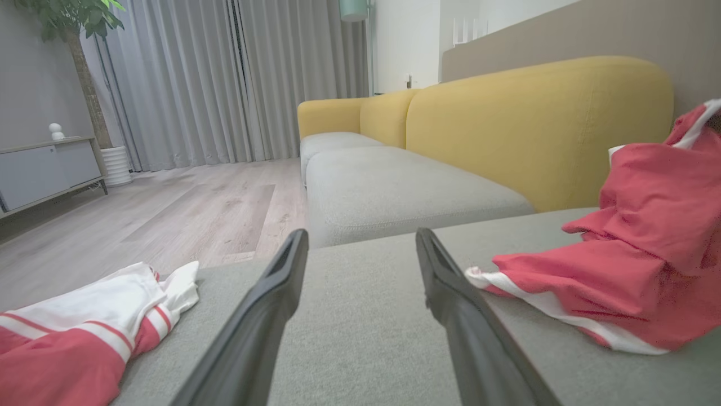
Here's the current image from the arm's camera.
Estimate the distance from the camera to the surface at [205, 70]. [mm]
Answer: Around 3061 millimetres.
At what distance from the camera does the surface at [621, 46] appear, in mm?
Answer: Around 760 millimetres.
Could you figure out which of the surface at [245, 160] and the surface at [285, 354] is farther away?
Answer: The surface at [245, 160].
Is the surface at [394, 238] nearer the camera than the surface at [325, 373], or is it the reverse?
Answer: The surface at [325, 373].
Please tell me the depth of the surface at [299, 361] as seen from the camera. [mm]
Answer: Around 225 millimetres.
